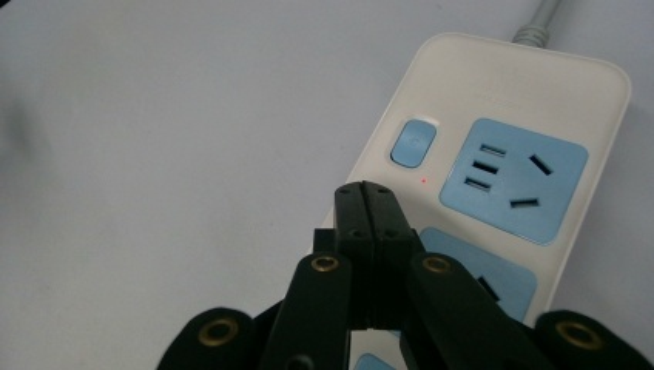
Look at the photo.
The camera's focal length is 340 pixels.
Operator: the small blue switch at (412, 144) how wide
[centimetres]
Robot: 1.0 centimetres
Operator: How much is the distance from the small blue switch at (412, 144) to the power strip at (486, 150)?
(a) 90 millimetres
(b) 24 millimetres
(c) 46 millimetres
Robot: (b)
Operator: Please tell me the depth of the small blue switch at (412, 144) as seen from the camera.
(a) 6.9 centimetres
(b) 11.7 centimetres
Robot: (b)
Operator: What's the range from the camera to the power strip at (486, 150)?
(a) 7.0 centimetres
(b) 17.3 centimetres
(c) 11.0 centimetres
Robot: (c)
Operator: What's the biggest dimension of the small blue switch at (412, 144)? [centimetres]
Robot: 1.8 centimetres
